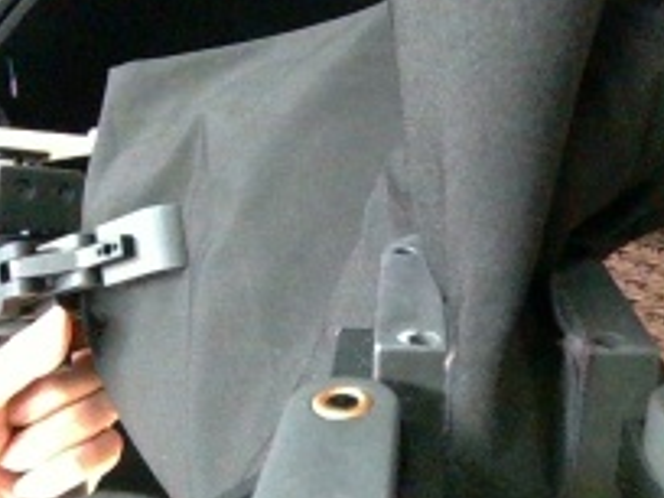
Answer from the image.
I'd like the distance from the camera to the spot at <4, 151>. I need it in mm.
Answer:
Roughly 344 millimeters.
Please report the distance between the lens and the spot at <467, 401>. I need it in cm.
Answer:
Roughly 7.7 centimeters.
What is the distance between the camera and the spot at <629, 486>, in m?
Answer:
Roughly 0.073 meters.
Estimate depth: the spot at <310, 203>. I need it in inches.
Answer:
Roughly 7.9 inches.
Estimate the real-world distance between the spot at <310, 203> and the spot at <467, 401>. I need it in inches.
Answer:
Roughly 5.1 inches.
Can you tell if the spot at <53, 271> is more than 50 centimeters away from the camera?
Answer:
Nope.
